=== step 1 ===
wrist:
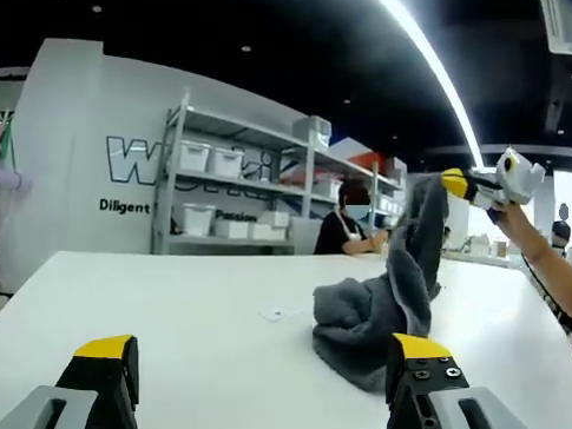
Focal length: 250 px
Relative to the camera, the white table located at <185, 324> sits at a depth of 32.8 centimetres.
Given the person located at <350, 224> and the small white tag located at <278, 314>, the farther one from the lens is the person.
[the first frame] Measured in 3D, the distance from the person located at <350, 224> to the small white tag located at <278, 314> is 137.4 centimetres.
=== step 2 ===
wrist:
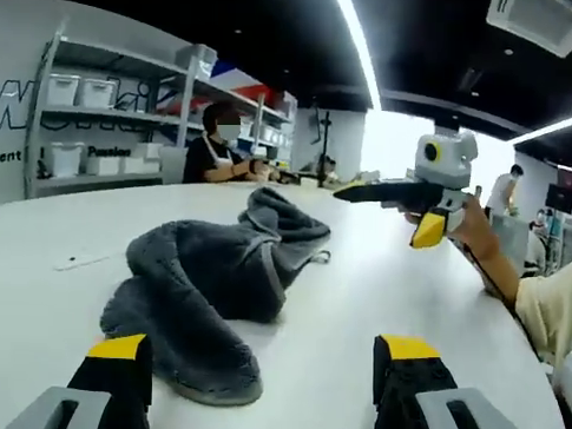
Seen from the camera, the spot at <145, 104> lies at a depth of 241.2 centimetres.
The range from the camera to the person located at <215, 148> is 153.7 centimetres.
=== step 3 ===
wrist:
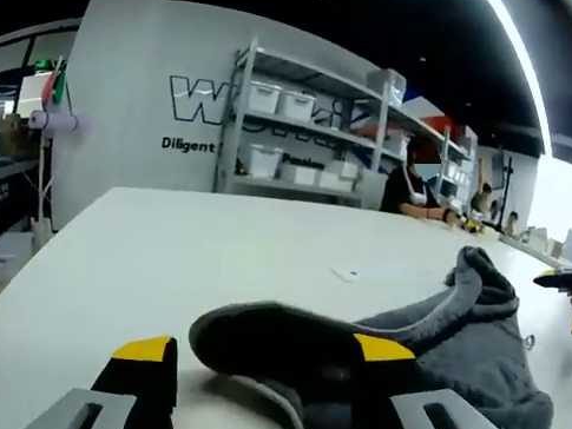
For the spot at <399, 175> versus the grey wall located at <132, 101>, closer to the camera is the spot at <399, 175>.
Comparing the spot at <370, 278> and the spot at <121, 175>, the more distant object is the spot at <121, 175>.
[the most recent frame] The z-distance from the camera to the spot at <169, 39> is 181.7 centimetres.
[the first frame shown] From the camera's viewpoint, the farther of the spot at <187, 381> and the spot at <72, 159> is the spot at <72, 159>.
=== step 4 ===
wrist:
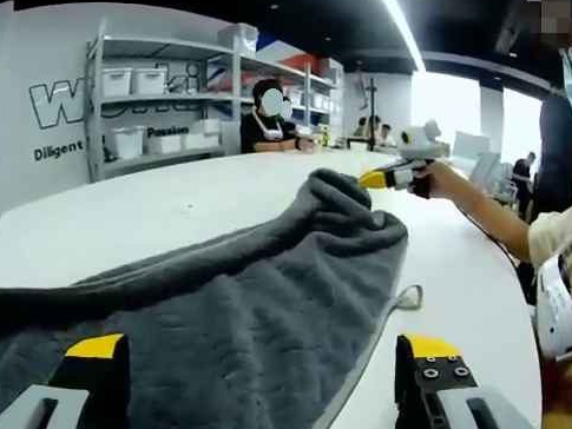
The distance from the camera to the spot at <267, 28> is 327.4 centimetres.
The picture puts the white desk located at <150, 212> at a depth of 43.4 centimetres.
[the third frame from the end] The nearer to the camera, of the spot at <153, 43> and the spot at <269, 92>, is the spot at <153, 43>.
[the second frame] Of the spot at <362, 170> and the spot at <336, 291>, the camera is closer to the spot at <336, 291>.
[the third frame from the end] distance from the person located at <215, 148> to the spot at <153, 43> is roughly 212.7 centimetres
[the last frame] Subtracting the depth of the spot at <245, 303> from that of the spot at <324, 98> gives 385.1 centimetres.
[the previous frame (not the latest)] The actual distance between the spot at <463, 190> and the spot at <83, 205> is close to 587.6 centimetres.
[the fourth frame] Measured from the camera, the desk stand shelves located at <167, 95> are 184.6 centimetres away.
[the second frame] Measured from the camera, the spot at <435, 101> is 425.3 centimetres away.
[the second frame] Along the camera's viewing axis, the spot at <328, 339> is 19.9 centimetres out.
